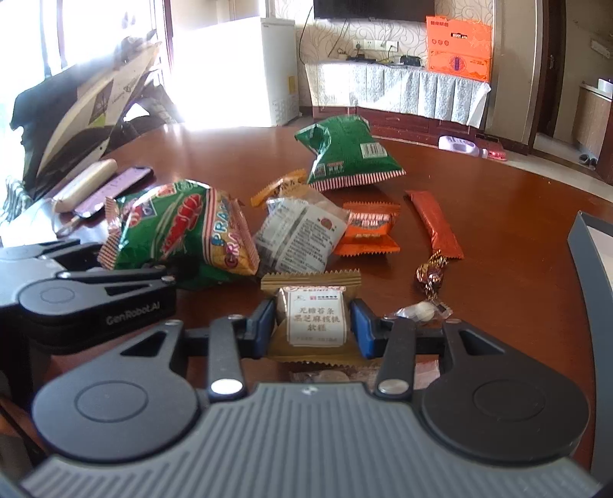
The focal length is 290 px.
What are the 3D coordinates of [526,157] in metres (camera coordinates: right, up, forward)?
(1.692, 0.608, 1.700)

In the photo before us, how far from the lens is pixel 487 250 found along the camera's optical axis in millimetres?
246

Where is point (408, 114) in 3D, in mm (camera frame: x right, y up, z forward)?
(639, 803, 1696)

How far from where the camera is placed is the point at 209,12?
1.914m

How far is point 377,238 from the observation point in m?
0.239

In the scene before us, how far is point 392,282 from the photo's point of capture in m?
0.224

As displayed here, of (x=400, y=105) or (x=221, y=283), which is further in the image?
(x=400, y=105)

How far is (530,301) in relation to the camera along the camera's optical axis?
0.189m

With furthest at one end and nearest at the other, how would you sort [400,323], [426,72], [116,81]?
[426,72] > [116,81] > [400,323]

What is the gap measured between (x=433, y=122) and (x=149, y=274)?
1.917 metres

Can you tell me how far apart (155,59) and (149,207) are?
1241 mm

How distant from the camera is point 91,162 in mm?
787

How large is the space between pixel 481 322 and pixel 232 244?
0.649ft

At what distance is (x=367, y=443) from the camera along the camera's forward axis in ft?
0.143

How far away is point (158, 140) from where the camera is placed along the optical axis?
0.614 meters

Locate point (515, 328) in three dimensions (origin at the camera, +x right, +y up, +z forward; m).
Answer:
(0.160, -0.074, 0.171)

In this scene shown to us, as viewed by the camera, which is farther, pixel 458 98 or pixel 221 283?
pixel 458 98

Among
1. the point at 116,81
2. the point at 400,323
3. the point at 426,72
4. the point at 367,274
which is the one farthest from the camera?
the point at 426,72

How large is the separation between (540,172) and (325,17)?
1987 millimetres

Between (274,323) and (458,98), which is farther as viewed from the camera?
(458,98)

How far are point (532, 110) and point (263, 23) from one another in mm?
2066

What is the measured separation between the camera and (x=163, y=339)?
0.074 meters

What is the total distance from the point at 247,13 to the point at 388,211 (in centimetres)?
267.4
